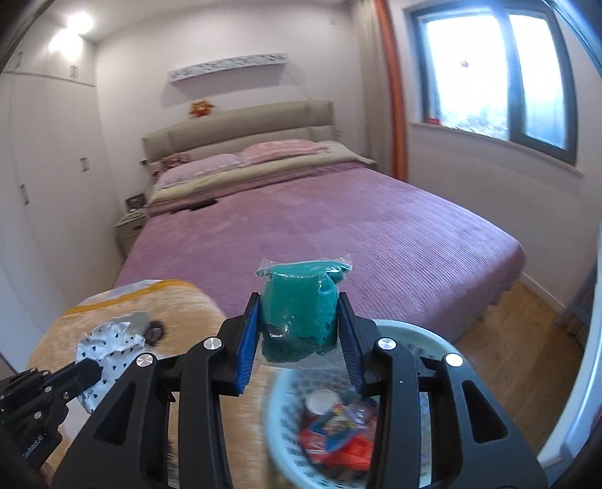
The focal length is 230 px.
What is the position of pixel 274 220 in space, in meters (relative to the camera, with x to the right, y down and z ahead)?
(-0.125, -0.112, 1.070)

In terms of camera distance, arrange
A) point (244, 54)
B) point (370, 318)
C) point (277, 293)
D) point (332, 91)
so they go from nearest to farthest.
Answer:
point (277, 293), point (370, 318), point (244, 54), point (332, 91)

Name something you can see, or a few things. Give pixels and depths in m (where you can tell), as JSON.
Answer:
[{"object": "purple bed", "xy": [339, 233], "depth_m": 0.907}, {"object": "teal clear-plastic-wrapped packet", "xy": [299, 309]}]

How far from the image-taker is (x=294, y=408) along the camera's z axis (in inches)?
10.36

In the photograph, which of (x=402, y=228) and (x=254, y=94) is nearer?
(x=402, y=228)

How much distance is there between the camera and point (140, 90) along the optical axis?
146.1cm

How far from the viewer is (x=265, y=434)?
187mm

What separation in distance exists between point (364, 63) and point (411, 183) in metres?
1.461

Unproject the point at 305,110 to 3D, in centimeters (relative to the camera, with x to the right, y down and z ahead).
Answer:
(4.3, -132.0, 201.1)

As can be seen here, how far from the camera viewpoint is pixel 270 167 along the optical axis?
5.183ft

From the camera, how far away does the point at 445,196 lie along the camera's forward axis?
171.7cm

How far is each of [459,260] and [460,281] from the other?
110mm

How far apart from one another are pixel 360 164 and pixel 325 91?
106.4cm

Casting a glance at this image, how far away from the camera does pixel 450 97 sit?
1.392 metres

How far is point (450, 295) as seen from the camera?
56.8 cm

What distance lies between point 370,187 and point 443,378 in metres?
1.405

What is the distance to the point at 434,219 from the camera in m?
0.931

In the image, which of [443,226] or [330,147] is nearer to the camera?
[443,226]
